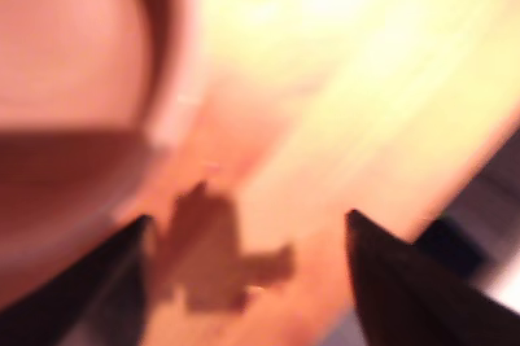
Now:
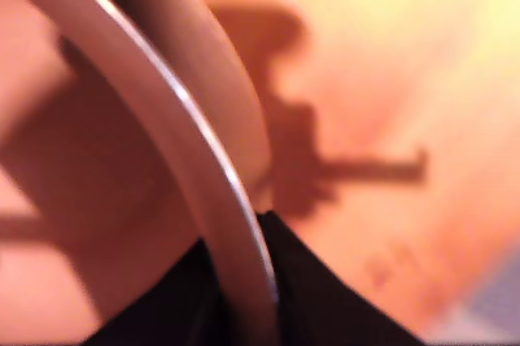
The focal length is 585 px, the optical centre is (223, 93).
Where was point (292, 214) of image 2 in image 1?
[161, 241]
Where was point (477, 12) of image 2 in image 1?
[351, 44]
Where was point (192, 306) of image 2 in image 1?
on the gripper
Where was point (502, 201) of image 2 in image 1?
hidden
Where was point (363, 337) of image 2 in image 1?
on the gripper
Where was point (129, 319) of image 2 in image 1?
on the gripper
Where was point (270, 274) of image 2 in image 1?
on the gripper
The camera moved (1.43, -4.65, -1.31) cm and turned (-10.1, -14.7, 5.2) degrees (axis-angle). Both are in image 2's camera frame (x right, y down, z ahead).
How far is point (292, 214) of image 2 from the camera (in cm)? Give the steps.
Match in image 1: (161, 241)
Lens distortion: small
With the camera's turn undone = (161, 241) rotated by (10.1, 14.7, -5.2) degrees = (321, 133)
Parallax in y = 133 − 214 = -81 px
Pixels from centre = 133 − 93 = 40 px
Depth = (focal length × move down − pixels from centre × move ahead) / parallax = (585 × (-4.65) − 40 × (-1.31)) / (-81) = (-2720.25 − (-52.4)) / (-81) = -2667.85 / (-81) = 32.9 cm
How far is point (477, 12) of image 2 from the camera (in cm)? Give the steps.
Match in image 1: (351, 44)
Lens distortion: small
With the camera's turn undone = (351, 44) rotated by (10.1, 14.7, -5.2) degrees = (519, -94)
Parallax in y = -94 − 12 = -106 px
Pixels from centre = -94 − 93 = -187 px
Depth = (focal length × move down − pixels from centre × move ahead) / parallax = (585 × (-4.65) − (-187) × (-1.31)) / (-106) = (-2720.25 − 244.97) / (-106) = -2965.22 / (-106) = 28.0 cm
